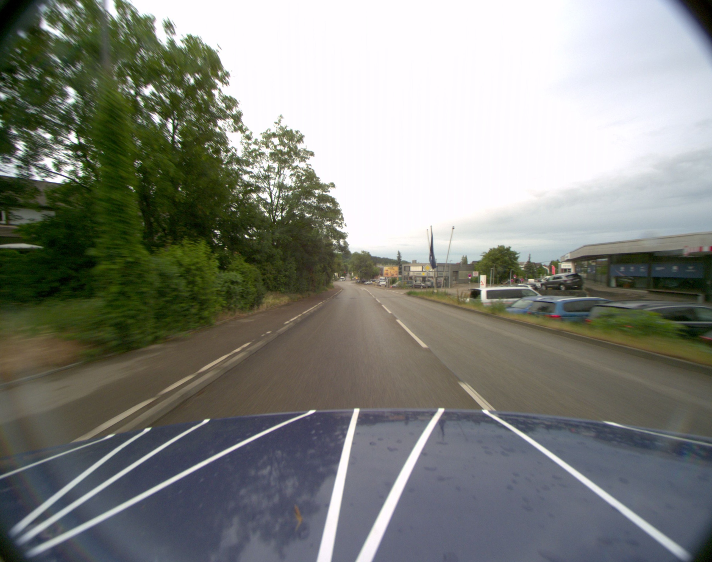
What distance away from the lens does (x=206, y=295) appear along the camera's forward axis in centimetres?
826

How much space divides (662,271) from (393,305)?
21.6 m

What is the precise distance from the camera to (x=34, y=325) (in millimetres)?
6916

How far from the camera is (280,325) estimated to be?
935 cm

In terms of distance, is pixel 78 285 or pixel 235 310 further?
pixel 78 285

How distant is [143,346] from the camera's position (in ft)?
17.9

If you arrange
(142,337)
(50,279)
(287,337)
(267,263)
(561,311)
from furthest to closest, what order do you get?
(267,263) > (50,279) > (561,311) > (287,337) > (142,337)

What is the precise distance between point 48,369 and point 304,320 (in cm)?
731

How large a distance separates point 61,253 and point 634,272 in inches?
1603

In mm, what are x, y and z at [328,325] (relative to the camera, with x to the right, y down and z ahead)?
(-1128, 1612, 9732)

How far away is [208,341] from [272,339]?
1.69m

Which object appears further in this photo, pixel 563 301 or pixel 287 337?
pixel 563 301

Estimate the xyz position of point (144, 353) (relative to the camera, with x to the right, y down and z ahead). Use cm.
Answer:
(-471, 153, 552)

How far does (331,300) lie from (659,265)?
84.7 ft

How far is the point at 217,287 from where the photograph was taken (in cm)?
987

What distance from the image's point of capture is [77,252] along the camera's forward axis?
13363mm

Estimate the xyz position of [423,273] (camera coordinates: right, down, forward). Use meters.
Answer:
(17.14, -2.63, 64.47)

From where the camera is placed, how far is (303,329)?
886cm

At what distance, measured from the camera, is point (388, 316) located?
11030mm

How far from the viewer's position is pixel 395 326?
858cm

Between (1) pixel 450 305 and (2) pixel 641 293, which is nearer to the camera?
(1) pixel 450 305

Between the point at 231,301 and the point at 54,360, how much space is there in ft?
20.0

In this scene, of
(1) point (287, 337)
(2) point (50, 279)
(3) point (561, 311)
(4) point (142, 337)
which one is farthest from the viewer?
(2) point (50, 279)
